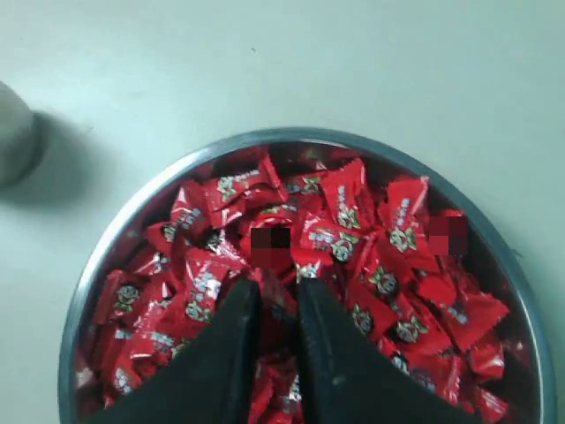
What distance is the bowl at 89,283 from the camera at?
That's 23.4 centimetres.
Depth reading at the point at 150,197?
Its depth is about 24.1 centimetres.
How much farther off is the point at 243,31 than the point at 531,202?
5.6 centimetres more distance.
